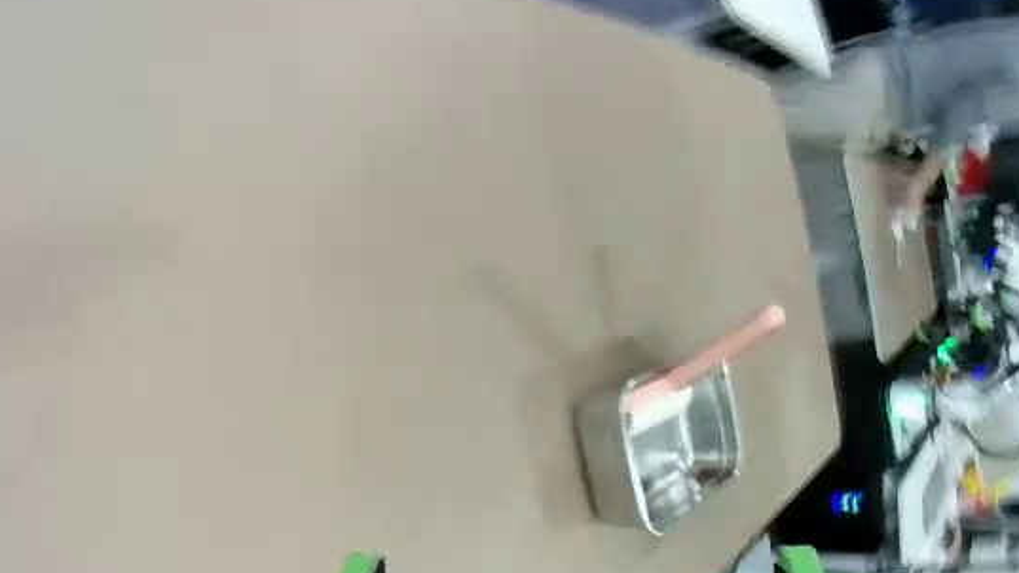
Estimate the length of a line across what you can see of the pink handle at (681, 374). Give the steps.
Real size ≈ 14.0 cm
Edges: (625, 409), (783, 311)
Apparent size = √((783 - 625)² + (409 - 311)²) = 186 px
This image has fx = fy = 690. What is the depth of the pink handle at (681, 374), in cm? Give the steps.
Depth = focal length × real size / apparent size = 690 × 14.0 / 186 = 51.9 cm
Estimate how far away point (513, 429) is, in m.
0.49
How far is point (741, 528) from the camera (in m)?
0.75
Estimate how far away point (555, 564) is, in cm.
51.5
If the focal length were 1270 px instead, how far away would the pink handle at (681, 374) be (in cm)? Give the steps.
Depth = focal length × real size / apparent size = 1270 × 14.0 / 186 = 95.6 cm
